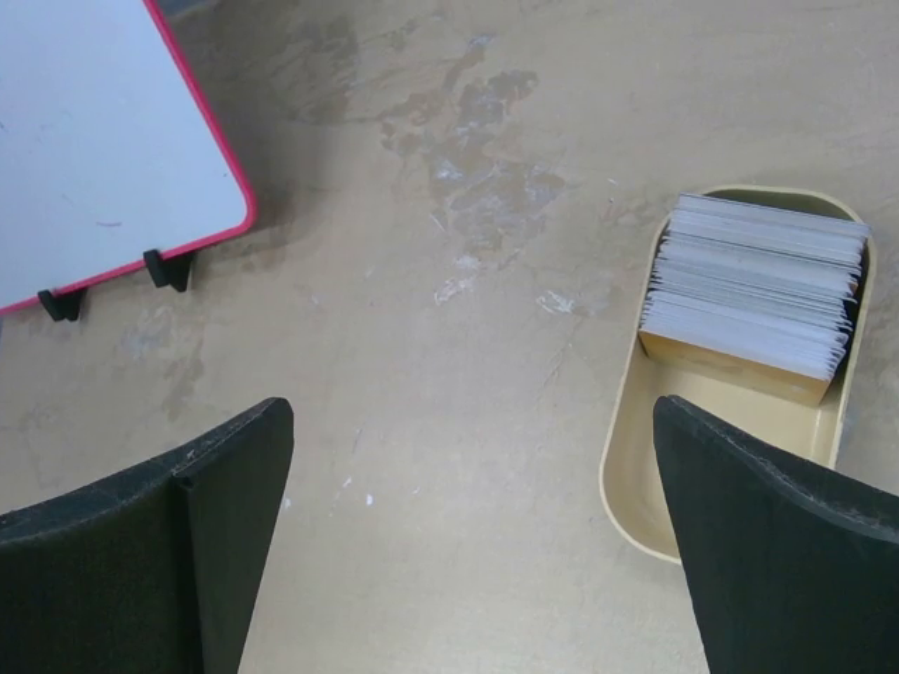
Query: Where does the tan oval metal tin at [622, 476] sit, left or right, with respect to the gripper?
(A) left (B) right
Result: B
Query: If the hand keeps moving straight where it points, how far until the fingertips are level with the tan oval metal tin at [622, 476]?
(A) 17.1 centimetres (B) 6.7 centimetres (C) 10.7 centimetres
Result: B
